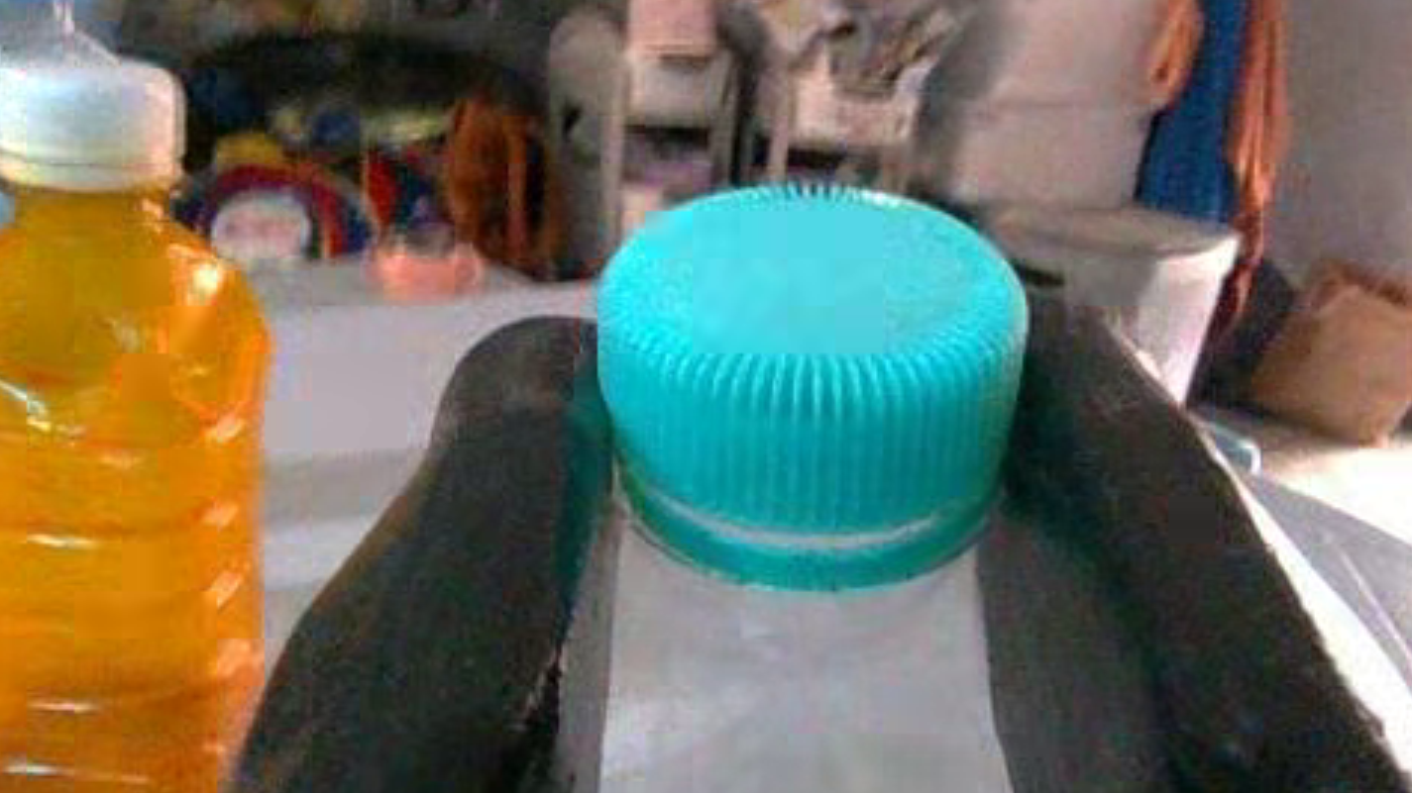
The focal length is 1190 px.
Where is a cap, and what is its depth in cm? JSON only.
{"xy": [813, 375], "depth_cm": 7.4}
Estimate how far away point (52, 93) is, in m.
0.188
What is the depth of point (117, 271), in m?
0.194
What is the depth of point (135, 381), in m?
0.189
